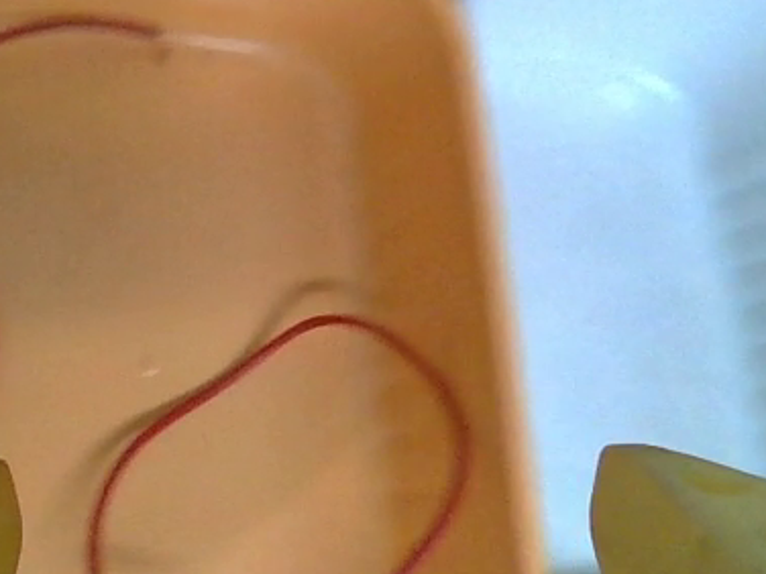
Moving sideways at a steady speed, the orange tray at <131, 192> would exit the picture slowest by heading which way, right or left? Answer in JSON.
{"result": "right"}

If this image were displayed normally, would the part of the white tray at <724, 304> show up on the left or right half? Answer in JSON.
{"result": "right"}

